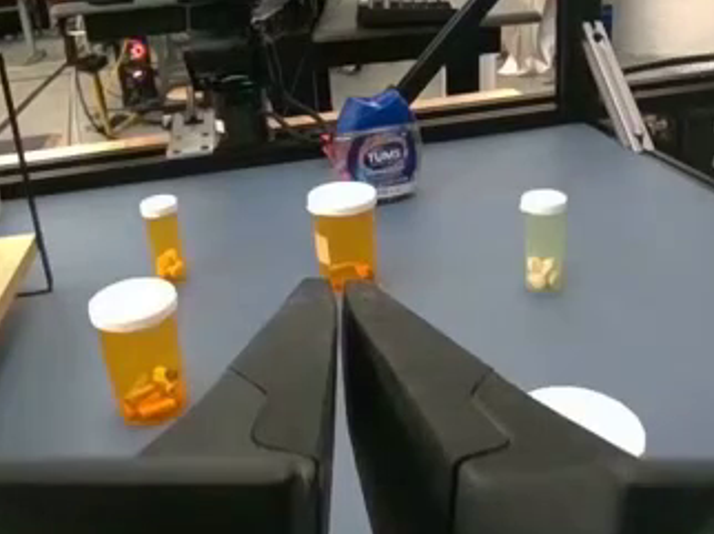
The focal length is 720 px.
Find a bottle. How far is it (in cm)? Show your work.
Position in the image: (138, 348)
Opposite edges: (130, 280), (144, 423)
Size in the image = sqrt((144 - 130)^2 + (423 - 280)^2) = 144 px
Real size ≈ 6.6 cm
Distance from the camera = focal length * real size / size in the image = 720 * 6.6 / 144 = 33.0 cm
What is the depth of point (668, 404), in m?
0.295
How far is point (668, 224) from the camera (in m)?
0.420
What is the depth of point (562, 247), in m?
0.396
